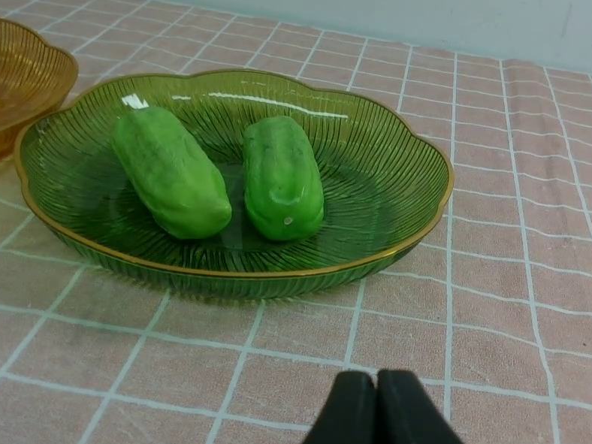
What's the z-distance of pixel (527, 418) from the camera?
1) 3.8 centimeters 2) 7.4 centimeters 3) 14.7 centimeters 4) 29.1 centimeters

4) 29.1 centimeters

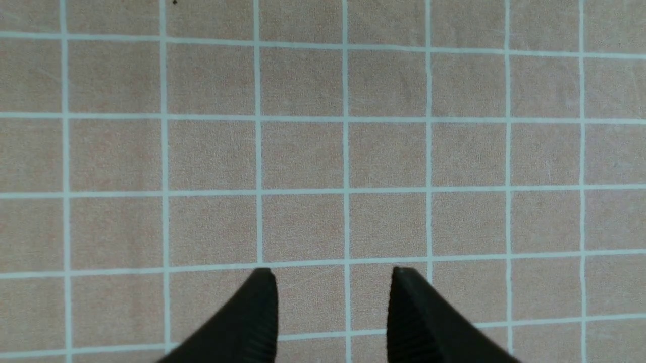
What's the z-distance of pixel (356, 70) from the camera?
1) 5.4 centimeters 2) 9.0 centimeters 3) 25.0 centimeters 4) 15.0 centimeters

3) 25.0 centimeters

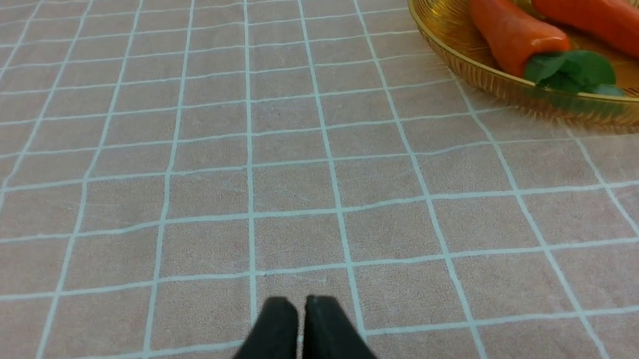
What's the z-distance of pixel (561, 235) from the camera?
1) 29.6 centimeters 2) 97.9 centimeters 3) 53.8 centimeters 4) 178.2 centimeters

1) 29.6 centimeters

